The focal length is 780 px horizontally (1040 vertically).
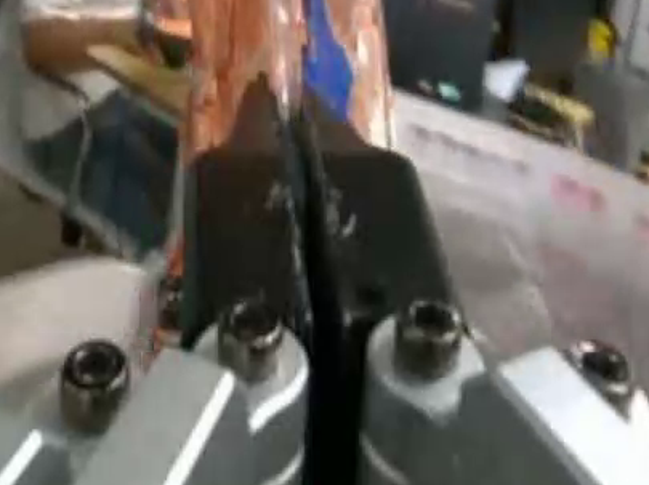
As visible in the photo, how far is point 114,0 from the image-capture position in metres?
1.901

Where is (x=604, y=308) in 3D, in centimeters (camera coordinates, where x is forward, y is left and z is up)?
(30.3, -10.0, -1.7)

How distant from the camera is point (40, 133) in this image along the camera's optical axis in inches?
72.47

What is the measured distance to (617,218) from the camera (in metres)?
0.305

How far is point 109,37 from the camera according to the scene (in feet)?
5.753

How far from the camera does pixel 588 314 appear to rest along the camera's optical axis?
303mm

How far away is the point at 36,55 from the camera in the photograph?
1749mm

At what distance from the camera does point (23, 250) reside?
2.668 m

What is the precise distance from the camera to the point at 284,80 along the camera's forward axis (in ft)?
0.461

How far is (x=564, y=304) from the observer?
30.4 centimetres
